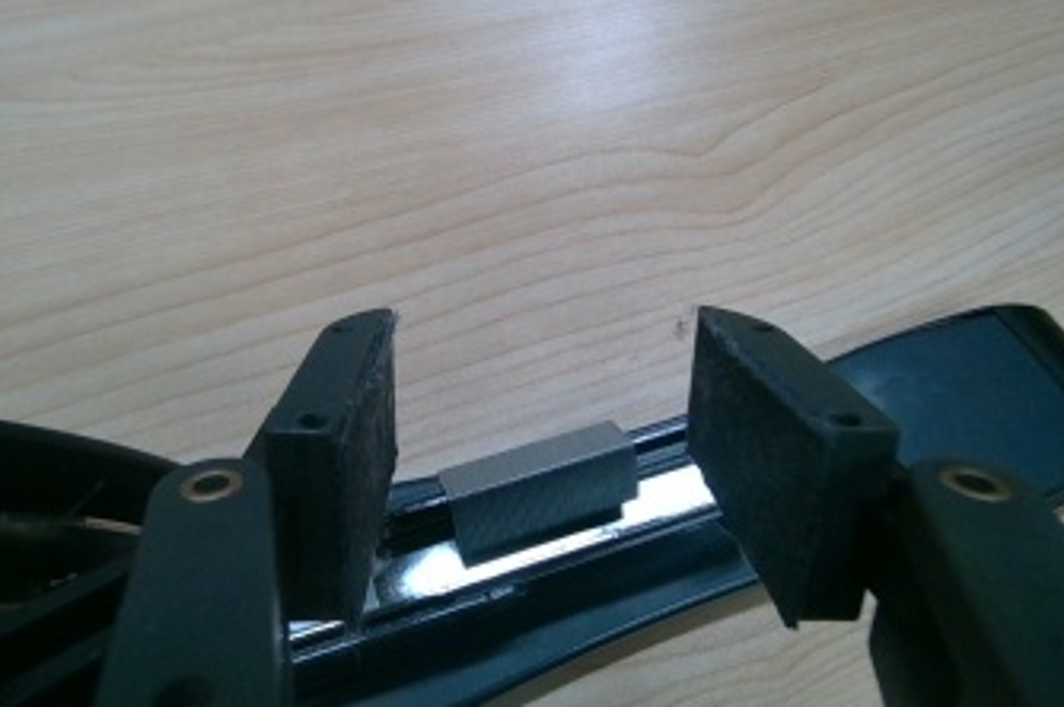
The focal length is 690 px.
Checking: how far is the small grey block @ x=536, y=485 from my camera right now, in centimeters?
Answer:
12.1 centimeters.
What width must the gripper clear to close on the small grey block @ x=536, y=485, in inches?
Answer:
0.7 inches.
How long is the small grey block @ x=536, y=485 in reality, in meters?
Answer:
0.034 meters.
